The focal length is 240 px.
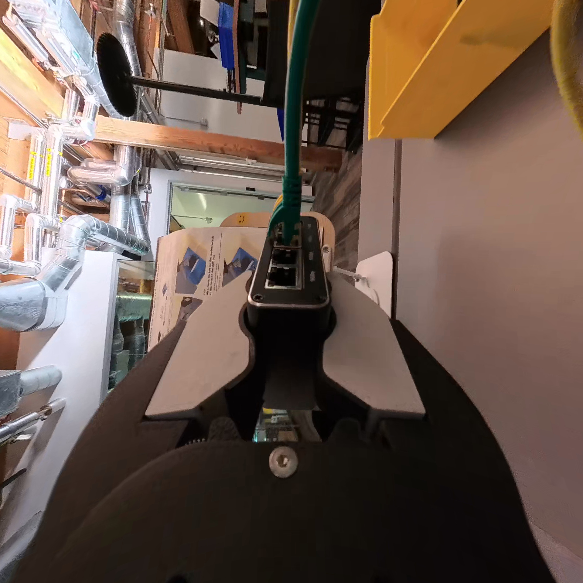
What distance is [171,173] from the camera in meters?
3.921

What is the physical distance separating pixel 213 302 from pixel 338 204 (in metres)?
3.143

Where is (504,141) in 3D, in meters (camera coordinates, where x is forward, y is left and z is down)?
(0.271, -0.236, -0.166)

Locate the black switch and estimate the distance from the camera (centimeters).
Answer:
[310, 262], 10.0 centimeters

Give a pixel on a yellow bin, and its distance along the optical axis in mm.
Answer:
[441,70], 268 mm

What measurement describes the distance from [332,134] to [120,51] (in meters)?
2.514

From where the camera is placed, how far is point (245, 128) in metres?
4.720

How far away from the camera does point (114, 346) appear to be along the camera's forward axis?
316.9cm

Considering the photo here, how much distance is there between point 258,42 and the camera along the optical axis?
2.401 m

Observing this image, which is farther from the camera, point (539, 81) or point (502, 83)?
point (502, 83)

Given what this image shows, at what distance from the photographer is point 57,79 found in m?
2.255

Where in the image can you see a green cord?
(293, 132)

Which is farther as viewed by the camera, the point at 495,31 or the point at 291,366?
the point at 495,31

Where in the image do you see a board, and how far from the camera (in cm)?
[195, 271], 50.3 cm

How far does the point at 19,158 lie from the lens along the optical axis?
2.456 m

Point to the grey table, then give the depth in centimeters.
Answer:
(488,284), 27.7 centimeters

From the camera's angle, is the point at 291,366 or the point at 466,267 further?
the point at 466,267

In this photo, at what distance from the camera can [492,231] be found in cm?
27.8

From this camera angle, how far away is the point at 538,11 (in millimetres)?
219

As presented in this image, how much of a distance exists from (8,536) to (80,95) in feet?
14.046

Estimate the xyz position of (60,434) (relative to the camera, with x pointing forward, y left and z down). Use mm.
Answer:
(2351, 2222, 1373)

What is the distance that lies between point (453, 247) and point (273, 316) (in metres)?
0.342
